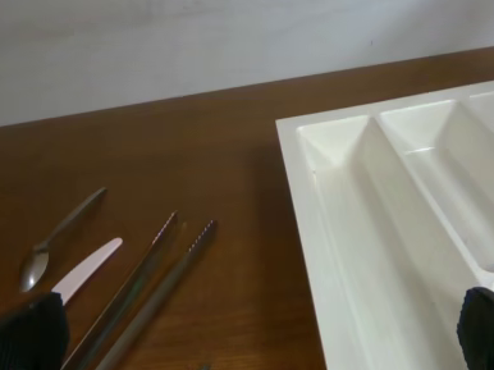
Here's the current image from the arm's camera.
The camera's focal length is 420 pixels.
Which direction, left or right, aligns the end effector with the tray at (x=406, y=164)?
right
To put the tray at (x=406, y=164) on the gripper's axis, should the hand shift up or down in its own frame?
down
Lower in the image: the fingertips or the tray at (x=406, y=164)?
the fingertips
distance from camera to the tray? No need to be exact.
0.34 m
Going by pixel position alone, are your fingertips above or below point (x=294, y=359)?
above
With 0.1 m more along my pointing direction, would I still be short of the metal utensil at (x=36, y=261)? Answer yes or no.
yes
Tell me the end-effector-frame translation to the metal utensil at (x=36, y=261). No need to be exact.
0.20 m left, then 0.16 m down, then 0.21 m forward
